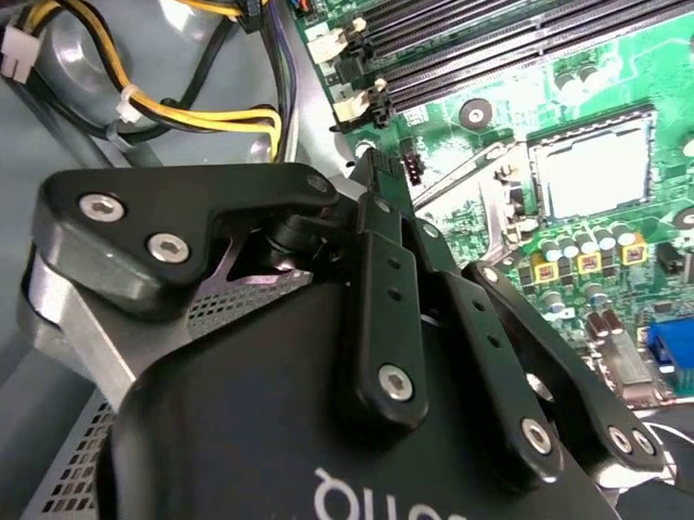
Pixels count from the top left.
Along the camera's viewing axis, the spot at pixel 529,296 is 21.6 centimetres out.
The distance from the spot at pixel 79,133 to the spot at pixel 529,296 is 22.3 centimetres.
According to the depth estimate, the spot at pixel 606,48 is 14.1 centimetres from the camera.
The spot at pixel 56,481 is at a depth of 12.2 centimetres.
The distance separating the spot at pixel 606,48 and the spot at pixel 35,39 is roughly 19.6 centimetres.
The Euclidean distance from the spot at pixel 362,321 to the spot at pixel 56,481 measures 11.0 centimetres.
